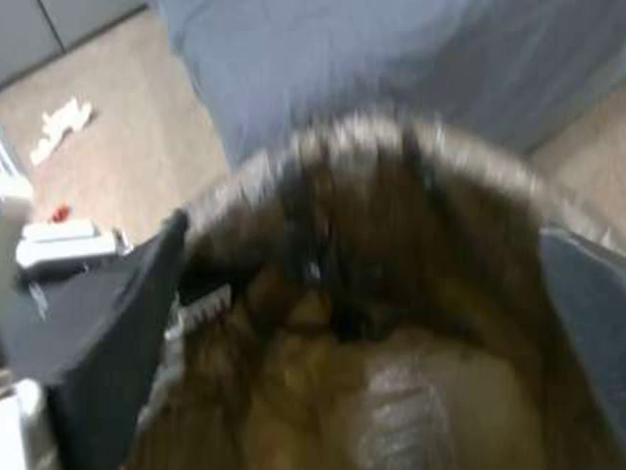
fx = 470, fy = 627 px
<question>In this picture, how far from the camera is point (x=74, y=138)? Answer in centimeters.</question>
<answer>150 cm.</answer>
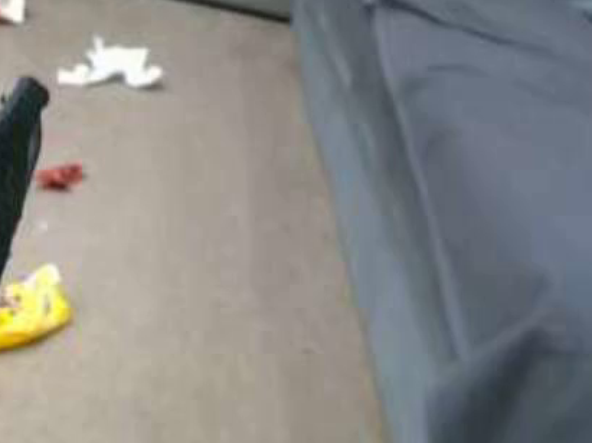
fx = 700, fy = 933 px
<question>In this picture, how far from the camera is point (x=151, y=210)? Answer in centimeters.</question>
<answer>102 cm.</answer>
